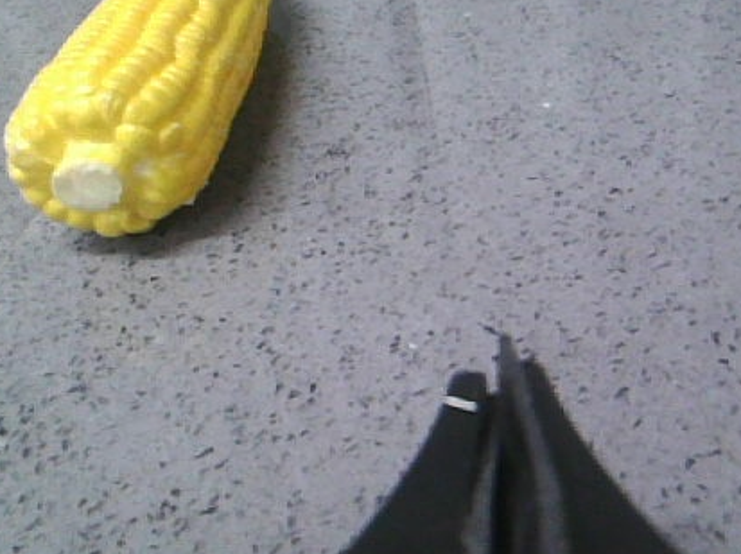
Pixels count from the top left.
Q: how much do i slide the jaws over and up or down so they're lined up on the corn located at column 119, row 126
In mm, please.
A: left: 92 mm; up: 11 mm
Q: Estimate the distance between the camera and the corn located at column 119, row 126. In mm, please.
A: 215 mm
